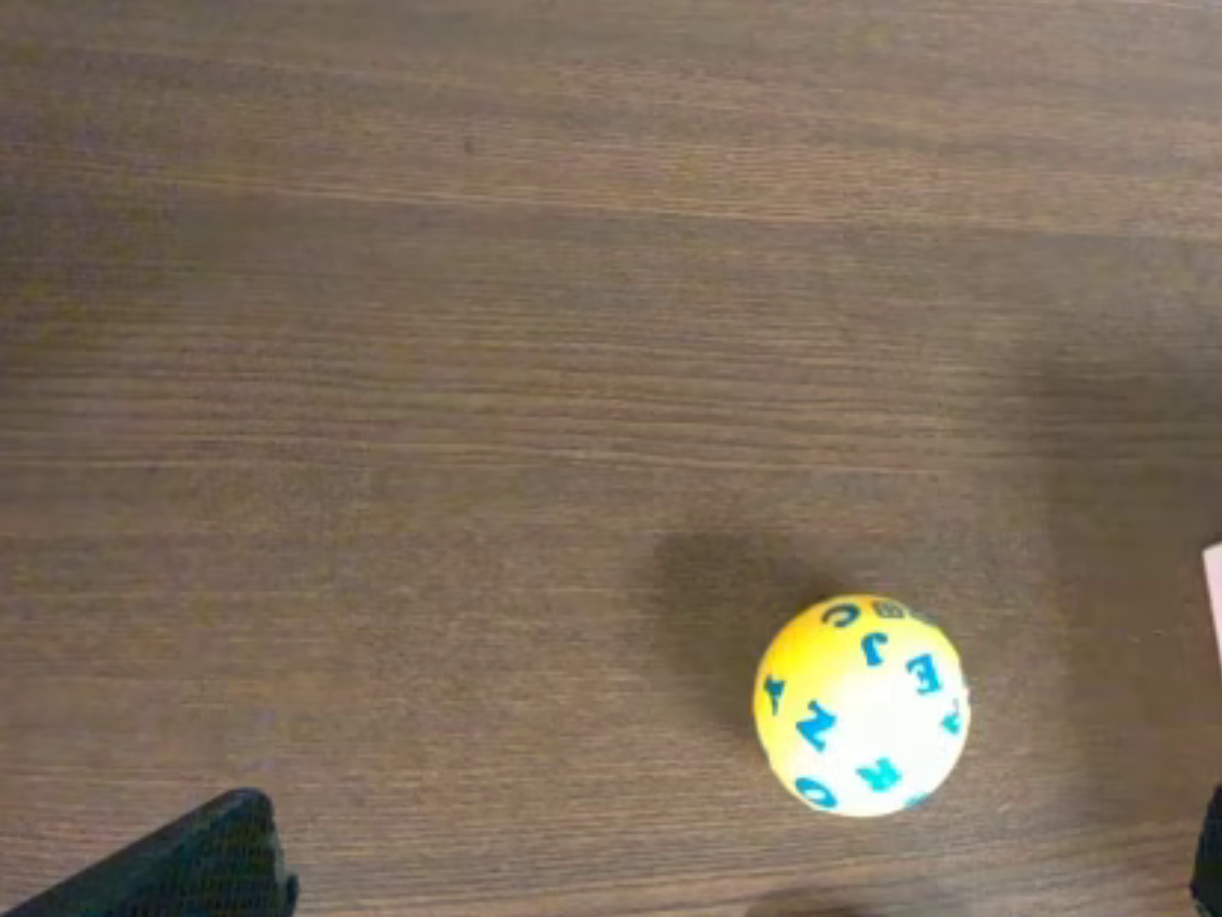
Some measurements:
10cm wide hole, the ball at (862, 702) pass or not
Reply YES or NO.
YES
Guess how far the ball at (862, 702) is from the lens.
27.1cm
